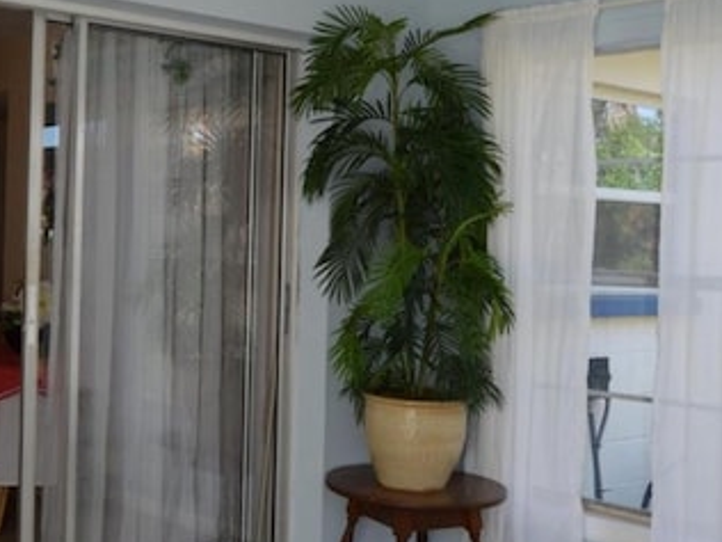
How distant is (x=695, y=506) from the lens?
137 inches

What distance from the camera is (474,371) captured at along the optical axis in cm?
390

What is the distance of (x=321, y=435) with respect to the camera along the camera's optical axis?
4077mm

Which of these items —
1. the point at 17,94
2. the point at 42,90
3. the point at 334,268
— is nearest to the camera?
the point at 42,90

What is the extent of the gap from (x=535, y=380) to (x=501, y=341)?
0.18 m

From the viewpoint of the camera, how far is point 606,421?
3841mm

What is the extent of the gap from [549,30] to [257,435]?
1.76 metres

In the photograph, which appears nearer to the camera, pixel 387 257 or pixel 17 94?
pixel 387 257

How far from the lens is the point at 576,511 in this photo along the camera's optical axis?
3801mm

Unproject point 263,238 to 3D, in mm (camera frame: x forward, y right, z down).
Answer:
(4007, -356, -117)

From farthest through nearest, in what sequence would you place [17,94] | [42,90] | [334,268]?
[17,94] → [334,268] → [42,90]

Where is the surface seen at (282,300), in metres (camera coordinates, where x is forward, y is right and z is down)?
(4.07, -0.29, 0.11)

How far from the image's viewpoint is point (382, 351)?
398 centimetres

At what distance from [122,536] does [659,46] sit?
2392mm

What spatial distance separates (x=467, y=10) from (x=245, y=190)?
3.60ft

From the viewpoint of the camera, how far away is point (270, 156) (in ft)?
13.2

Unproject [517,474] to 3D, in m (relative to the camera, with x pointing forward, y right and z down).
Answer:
(3.92, 0.54, 0.71)

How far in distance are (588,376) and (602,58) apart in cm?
107

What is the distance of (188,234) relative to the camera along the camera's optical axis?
3772mm

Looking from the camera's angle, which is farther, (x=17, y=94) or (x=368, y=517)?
(x=17, y=94)

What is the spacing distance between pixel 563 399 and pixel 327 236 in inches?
39.6

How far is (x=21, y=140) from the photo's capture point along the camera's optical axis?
588cm

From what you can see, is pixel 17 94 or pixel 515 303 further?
pixel 17 94
